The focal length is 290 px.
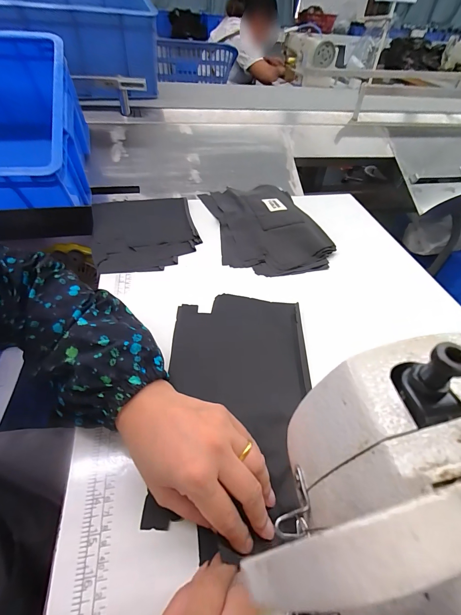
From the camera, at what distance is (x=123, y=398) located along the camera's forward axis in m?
0.248

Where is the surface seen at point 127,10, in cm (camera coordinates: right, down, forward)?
(-25.1, -72.6, 70.5)

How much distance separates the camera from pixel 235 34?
5.131ft

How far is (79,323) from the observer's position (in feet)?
0.897

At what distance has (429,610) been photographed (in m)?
0.067

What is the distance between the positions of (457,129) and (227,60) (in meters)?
0.948

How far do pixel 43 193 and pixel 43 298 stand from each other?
35.7 centimetres

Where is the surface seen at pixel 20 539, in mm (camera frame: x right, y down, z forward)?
(-242, 268, 334)

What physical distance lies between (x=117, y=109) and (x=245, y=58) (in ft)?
4.004

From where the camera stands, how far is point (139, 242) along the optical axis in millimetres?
493

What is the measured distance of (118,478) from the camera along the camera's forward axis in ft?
0.860

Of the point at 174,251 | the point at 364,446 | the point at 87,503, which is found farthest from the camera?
the point at 174,251

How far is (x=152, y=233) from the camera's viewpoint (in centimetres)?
51.6

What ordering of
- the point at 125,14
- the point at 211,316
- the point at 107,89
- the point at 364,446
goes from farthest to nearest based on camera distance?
the point at 107,89
the point at 125,14
the point at 211,316
the point at 364,446

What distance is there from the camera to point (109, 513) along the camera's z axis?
24.4 centimetres

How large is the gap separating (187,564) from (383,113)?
1.251m

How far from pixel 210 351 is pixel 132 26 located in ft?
2.916

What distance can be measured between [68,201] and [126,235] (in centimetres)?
18.0

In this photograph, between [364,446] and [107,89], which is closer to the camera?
[364,446]

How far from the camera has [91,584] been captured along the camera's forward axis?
0.703 ft

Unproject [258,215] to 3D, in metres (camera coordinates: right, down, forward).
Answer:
(0.053, -0.173, 0.543)

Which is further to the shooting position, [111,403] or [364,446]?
[111,403]

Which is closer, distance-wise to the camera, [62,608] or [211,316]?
[62,608]
